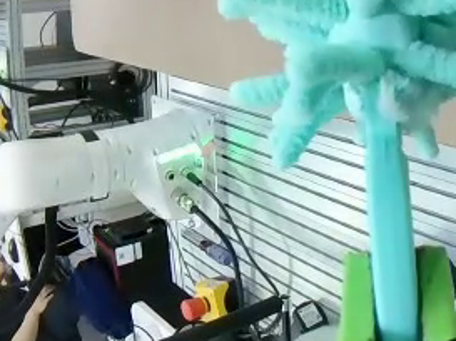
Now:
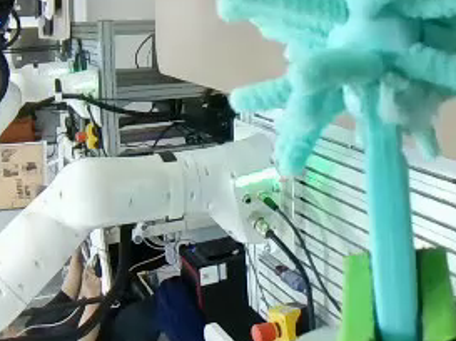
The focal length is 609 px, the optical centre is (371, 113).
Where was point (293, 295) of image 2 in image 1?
[219, 269]
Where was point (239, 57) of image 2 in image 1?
[161, 34]
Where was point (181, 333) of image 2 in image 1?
[101, 315]
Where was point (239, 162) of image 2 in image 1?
[160, 139]
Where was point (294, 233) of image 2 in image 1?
[219, 207]
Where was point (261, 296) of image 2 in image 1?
[186, 272]
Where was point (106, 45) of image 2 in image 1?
[13, 25]
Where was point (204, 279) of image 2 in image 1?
[120, 259]
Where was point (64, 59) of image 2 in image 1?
out of view
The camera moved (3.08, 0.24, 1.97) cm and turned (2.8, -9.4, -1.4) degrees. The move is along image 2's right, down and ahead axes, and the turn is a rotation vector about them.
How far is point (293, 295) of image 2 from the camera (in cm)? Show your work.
Match in image 1: (219, 269)
Lens distortion: too large to triangulate
Estimated depth ≈ 101.2 cm
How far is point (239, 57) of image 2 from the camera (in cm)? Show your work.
Match in image 1: (161, 34)
Lens distortion: too large to triangulate
Estimated depth ≈ 85.6 cm
